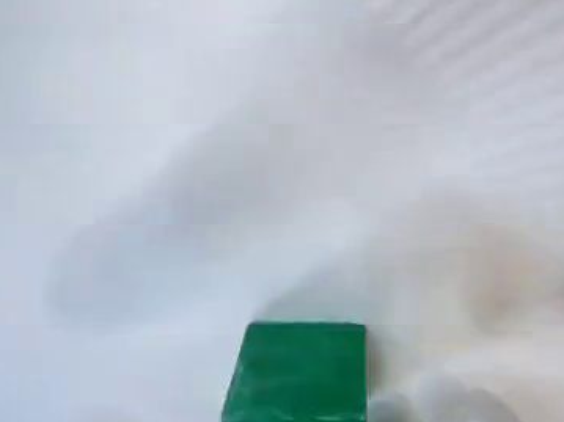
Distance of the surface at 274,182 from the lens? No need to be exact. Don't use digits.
ninety-seven millimetres
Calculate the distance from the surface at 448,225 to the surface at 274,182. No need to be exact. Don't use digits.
thirty-three millimetres
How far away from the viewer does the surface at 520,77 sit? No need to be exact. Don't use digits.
eighty-five millimetres
